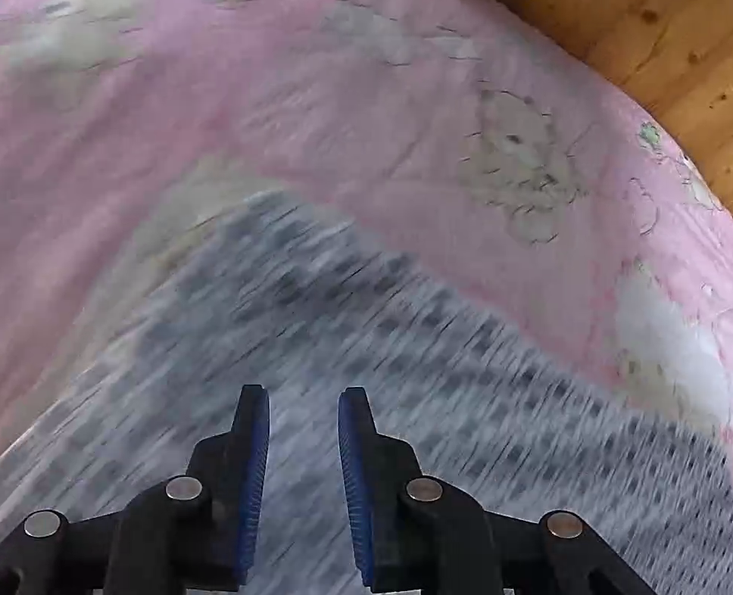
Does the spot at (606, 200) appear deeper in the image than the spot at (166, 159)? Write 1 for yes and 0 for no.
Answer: 1
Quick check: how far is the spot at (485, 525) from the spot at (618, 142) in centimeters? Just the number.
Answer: 35.6
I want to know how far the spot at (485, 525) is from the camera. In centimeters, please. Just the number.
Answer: 7.2
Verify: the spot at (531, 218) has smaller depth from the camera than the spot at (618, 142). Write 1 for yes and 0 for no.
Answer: 1
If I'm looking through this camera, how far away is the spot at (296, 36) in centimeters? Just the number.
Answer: 22.4
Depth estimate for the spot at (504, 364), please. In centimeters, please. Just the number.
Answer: 20.8
